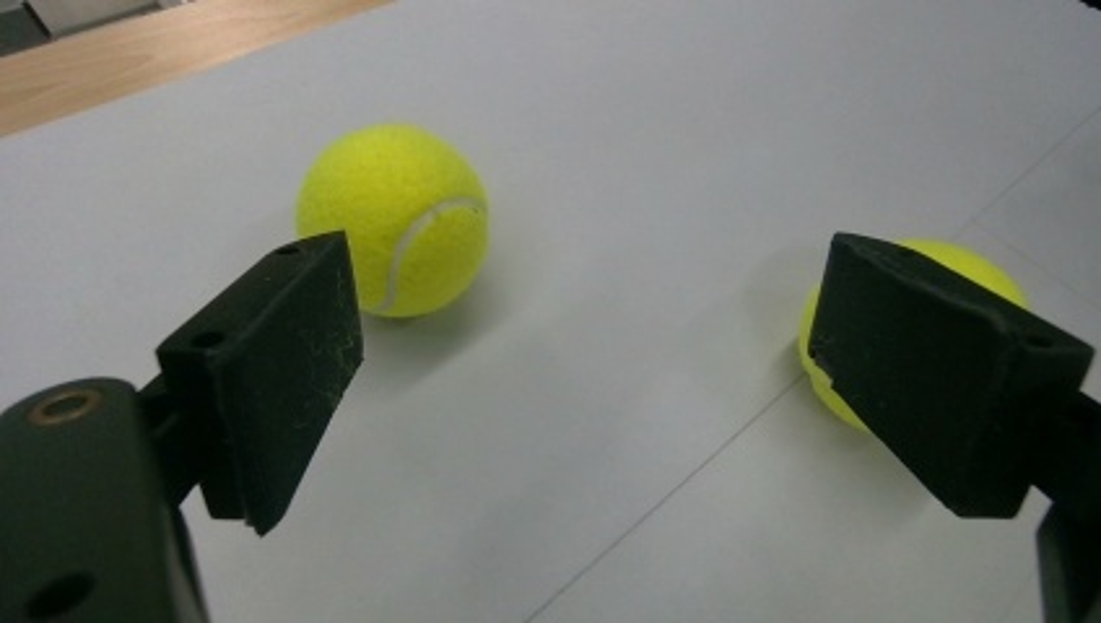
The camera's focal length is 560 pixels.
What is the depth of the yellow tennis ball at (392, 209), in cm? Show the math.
Actual size ≈ 6.0 cm
Opposite edges: (336, 143), (460, 289)
Apparent size = √((460 - 336)² + (289 - 143)²) = 192 px
Depth = focal length × actual size / apparent size = 560 × 6.0 / 192 = 17.5 cm
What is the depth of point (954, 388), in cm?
7.3
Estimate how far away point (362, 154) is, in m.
0.171
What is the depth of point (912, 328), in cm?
7.9
